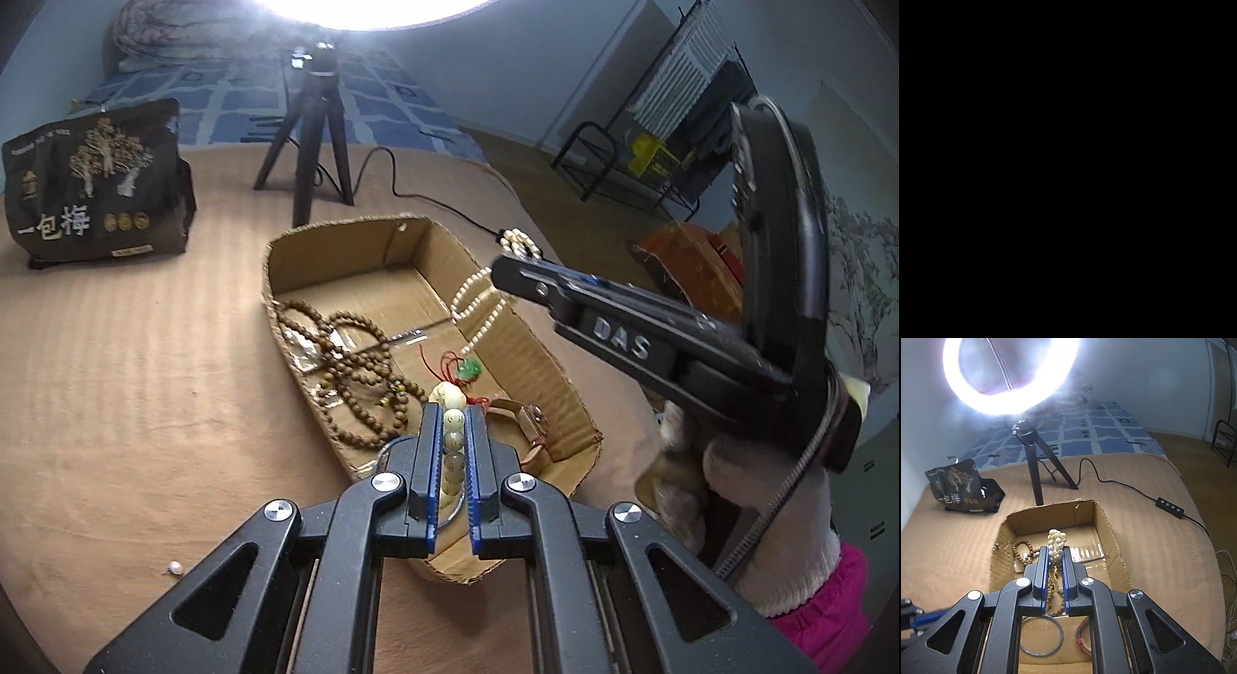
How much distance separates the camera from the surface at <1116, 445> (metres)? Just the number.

0.530

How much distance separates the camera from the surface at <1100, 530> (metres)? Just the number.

0.260

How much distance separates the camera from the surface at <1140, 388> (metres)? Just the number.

1.039

